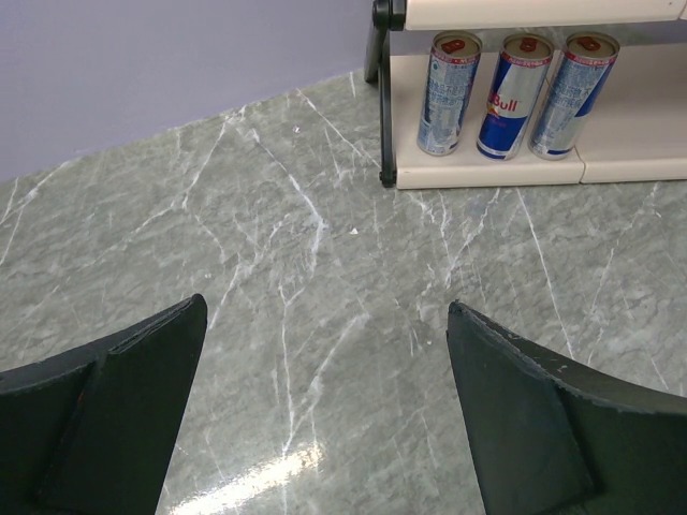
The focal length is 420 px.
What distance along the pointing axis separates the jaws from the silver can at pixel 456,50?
35.7 centimetres.
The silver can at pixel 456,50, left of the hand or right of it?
Right.
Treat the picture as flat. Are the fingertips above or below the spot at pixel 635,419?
Above.
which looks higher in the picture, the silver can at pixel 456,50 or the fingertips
The silver can at pixel 456,50.
